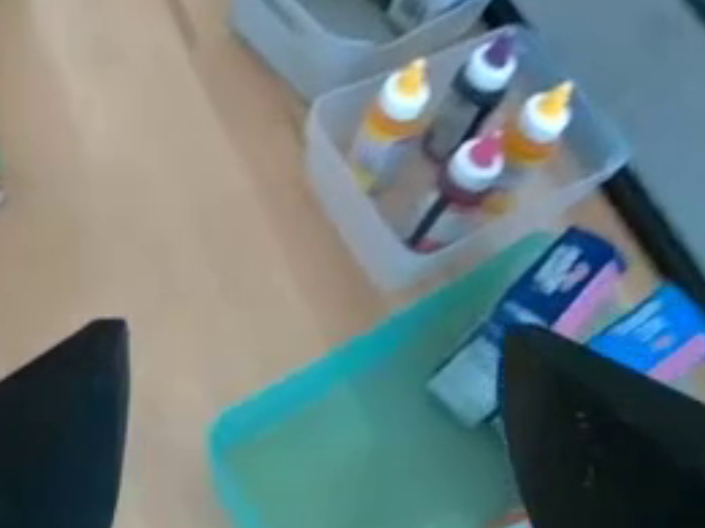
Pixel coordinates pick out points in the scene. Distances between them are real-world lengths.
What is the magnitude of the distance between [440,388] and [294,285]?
0.111 meters

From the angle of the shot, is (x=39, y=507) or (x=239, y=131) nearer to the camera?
(x=39, y=507)

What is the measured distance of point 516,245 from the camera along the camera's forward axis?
1.798 ft

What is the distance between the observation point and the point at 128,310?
20.84 inches

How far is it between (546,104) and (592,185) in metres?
0.072

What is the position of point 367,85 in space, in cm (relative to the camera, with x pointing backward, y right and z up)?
(-57.0, 0.8, 11.6)

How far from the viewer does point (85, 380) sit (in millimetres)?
84

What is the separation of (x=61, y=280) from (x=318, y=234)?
170 millimetres

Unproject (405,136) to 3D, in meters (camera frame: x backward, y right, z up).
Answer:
(-0.557, 0.031, 0.080)

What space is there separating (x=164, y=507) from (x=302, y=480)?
0.080m

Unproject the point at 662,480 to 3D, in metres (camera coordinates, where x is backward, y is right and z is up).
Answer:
(-0.078, 0.025, -0.018)

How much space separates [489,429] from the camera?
0.554 meters

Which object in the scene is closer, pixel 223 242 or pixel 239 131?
pixel 223 242

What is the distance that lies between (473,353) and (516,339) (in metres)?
0.385

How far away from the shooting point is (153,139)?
0.588 meters

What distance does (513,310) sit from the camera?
0.451 m

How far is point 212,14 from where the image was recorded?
0.650m

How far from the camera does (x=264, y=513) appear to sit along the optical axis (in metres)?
0.497

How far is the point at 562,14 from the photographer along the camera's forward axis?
196.5 cm

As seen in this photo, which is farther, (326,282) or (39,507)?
(326,282)

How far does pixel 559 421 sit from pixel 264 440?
1.426ft

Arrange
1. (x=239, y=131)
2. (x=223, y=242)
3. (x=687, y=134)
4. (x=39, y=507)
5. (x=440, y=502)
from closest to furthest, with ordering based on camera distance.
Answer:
(x=39, y=507) < (x=440, y=502) < (x=223, y=242) < (x=239, y=131) < (x=687, y=134)

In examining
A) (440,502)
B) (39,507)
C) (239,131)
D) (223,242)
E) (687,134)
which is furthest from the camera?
(687,134)
